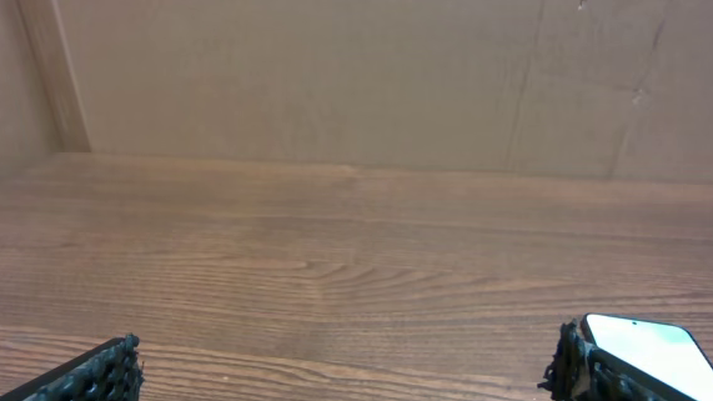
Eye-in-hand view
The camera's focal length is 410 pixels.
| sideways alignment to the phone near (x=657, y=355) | Right: 0.239 m. |
